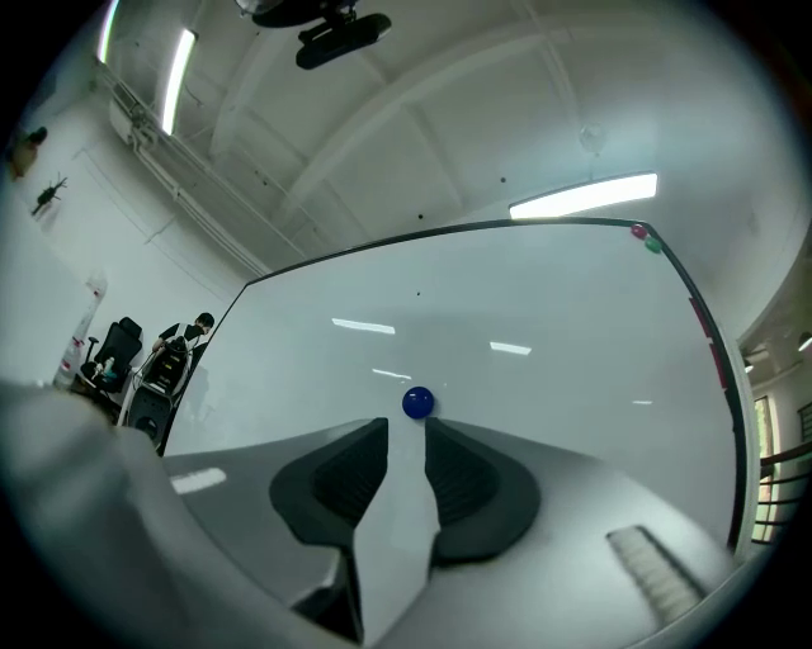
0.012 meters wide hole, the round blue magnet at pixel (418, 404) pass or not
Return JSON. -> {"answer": false}
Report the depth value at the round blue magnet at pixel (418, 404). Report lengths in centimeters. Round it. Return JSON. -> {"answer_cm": 16}
